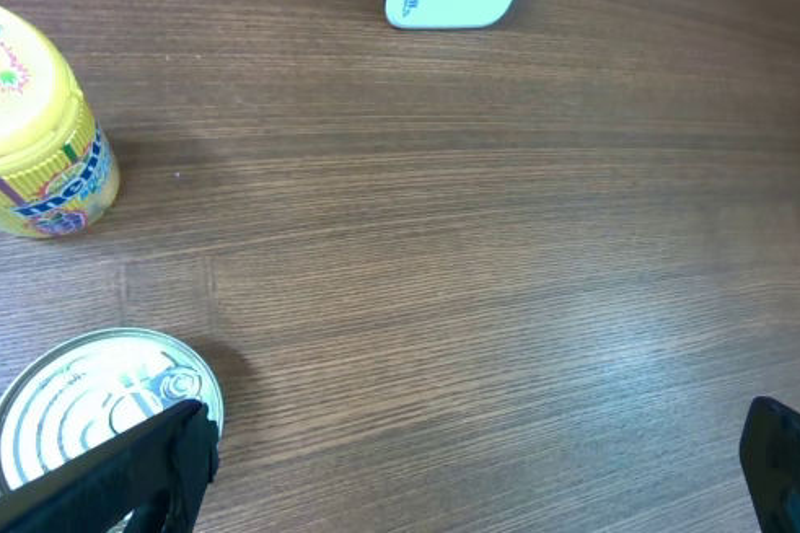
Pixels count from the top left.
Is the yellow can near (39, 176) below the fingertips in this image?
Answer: No.
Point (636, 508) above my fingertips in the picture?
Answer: No.
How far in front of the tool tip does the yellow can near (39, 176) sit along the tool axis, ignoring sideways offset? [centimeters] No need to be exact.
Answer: About 10 cm.
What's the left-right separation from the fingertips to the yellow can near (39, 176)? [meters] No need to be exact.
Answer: 0.15 m to the left.
